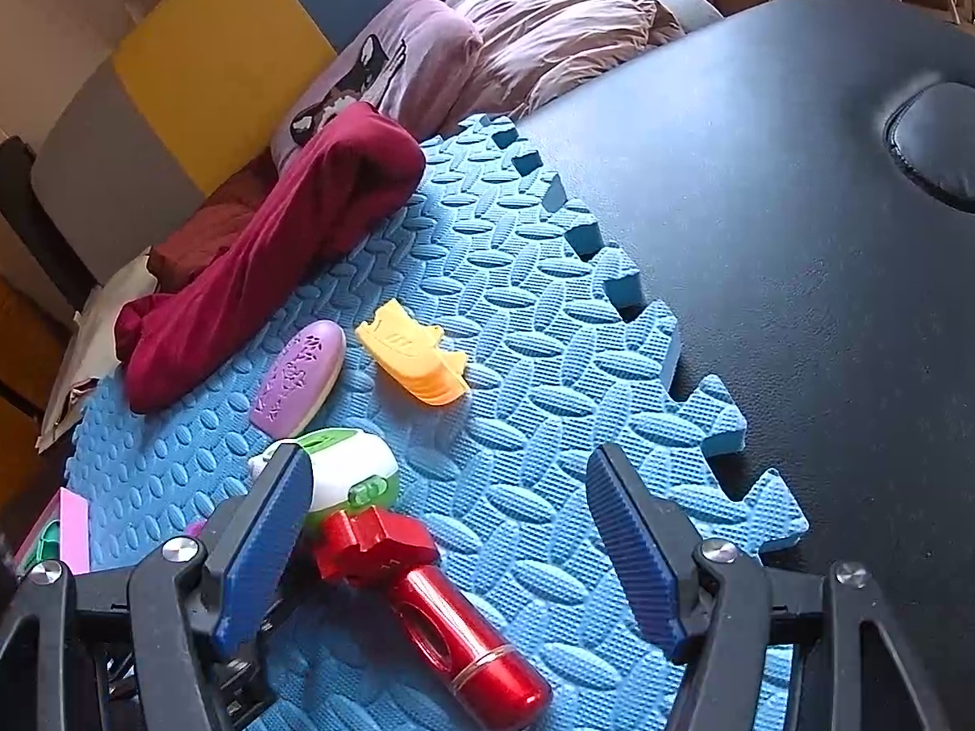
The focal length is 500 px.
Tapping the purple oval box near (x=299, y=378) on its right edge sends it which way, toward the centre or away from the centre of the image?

Away from the centre

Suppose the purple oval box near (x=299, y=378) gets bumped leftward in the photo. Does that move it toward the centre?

No

